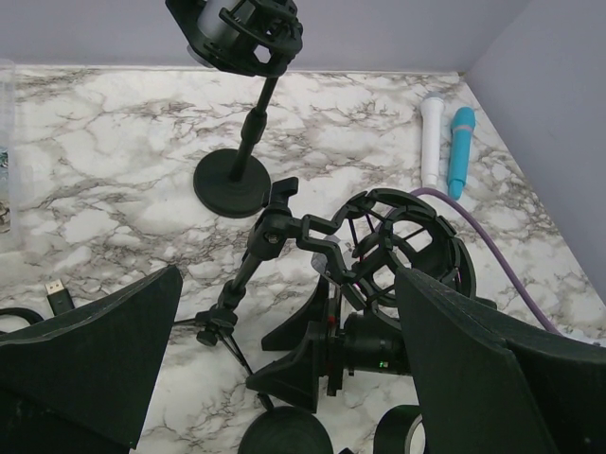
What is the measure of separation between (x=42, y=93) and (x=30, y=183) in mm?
143

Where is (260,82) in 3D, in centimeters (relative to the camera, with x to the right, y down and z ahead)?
(-7.8, -26.0, 64.5)

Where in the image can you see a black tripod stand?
[257,254]

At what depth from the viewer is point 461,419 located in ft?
0.291

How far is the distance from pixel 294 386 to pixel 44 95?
19.46 inches

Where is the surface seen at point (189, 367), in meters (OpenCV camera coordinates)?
(-0.130, 0.153, 0.414)

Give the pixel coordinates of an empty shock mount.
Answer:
(407, 251)

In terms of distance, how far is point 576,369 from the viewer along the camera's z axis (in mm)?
52

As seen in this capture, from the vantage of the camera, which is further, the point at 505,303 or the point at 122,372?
the point at 505,303

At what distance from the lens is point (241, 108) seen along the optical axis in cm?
60.5

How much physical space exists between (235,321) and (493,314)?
12.83 inches

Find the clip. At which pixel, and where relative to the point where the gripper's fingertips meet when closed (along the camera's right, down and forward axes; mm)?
(241, 28), offset (-35, -151, 90)

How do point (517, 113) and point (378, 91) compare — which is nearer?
point (378, 91)

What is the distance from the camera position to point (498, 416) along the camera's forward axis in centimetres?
7.2

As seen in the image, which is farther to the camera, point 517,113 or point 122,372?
point 517,113

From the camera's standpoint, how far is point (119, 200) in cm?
46.7

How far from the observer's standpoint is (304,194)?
574 millimetres

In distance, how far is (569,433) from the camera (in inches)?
2.27

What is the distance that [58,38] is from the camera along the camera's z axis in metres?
0.497

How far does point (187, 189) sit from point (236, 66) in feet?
0.896
